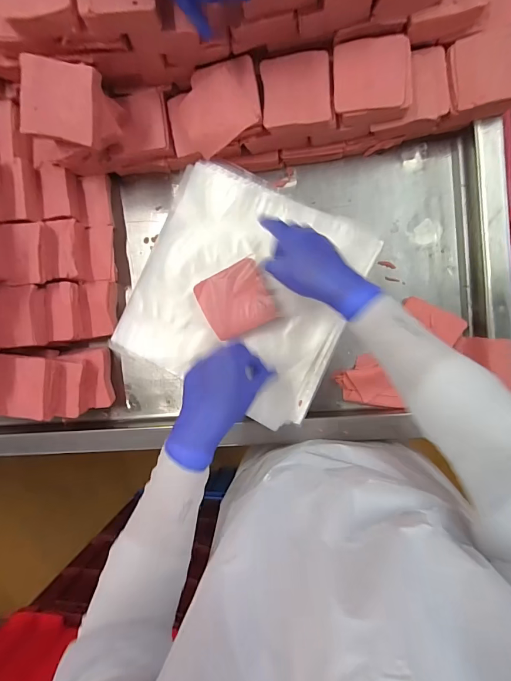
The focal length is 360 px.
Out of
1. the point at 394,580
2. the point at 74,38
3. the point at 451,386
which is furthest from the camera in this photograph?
the point at 74,38

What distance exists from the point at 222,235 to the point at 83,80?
0.808 ft

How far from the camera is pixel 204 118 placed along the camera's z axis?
488 mm

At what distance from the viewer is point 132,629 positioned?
0.299m

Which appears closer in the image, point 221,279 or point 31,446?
point 221,279

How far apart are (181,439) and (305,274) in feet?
0.734

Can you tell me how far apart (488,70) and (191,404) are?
1.844ft

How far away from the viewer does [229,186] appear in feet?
1.683

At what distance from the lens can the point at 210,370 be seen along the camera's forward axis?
0.406 metres

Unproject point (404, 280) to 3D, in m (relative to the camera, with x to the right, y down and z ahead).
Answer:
(0.228, -0.092, 0.545)

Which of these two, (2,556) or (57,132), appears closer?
(57,132)

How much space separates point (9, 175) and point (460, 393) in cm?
65.1

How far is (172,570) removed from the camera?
0.339 m

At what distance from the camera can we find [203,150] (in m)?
0.503

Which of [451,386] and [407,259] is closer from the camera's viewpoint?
[451,386]

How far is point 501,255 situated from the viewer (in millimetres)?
484

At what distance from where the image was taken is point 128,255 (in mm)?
605

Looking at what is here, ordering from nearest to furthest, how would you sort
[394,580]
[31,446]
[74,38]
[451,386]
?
[394,580] < [451,386] < [74,38] < [31,446]

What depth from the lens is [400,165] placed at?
54.9 cm

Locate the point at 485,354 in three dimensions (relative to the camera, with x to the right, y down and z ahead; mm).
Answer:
(321, 19, 500)

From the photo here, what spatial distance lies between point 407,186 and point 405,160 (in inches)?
1.57

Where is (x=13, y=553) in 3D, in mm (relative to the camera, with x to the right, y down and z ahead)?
(-1143, 1010, 1692)

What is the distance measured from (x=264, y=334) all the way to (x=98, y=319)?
10.88 inches
